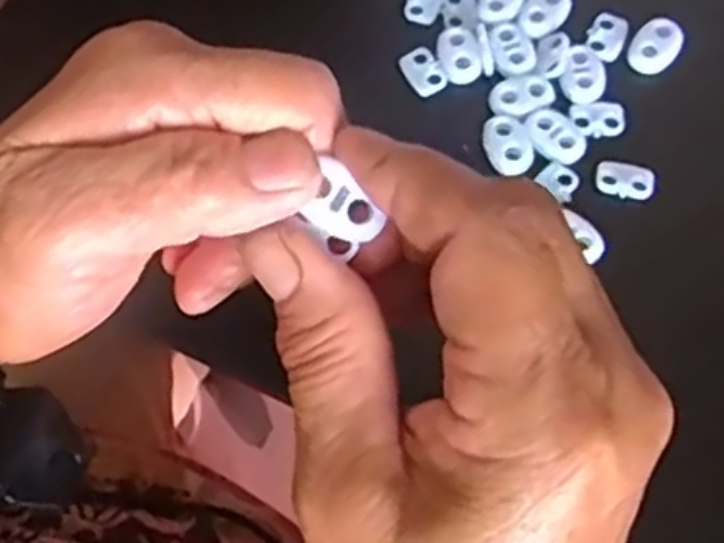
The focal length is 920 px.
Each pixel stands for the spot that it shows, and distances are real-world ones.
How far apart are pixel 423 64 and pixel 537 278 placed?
18.8cm

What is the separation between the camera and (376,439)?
184mm

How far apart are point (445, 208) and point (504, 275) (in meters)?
0.018

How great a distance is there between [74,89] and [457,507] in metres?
0.110

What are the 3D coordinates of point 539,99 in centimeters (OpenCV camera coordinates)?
(6.2, -6.1, 33.1)

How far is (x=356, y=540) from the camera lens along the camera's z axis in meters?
0.180

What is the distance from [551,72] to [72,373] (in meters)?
0.388

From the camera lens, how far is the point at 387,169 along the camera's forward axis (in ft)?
0.606

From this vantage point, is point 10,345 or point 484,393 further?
point 10,345

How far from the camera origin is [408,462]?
18.4cm

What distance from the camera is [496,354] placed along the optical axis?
0.544ft

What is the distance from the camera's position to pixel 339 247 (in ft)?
0.658

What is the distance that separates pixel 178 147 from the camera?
182mm

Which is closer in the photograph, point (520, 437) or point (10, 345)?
point (520, 437)

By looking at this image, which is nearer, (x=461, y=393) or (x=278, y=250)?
(x=461, y=393)

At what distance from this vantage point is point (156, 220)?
18.0 centimetres

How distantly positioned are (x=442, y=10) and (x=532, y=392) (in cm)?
22.1

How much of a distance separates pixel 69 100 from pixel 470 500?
0.109 m

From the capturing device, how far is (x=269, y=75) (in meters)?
0.190

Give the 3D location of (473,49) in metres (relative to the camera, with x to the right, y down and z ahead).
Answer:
(0.040, -0.081, 0.338)

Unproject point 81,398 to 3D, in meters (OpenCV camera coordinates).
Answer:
(-0.183, 0.083, 0.596)
